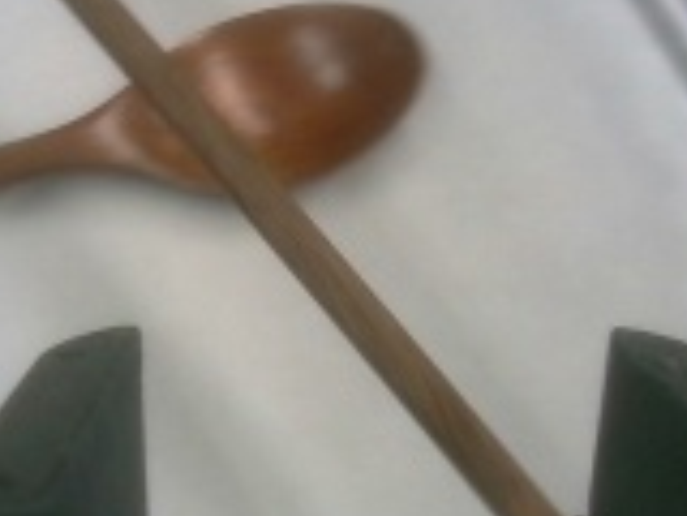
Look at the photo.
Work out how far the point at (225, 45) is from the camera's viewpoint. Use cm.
19.8 cm
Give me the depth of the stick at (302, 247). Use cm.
20.2 cm
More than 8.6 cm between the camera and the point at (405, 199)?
yes
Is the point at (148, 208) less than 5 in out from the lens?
no
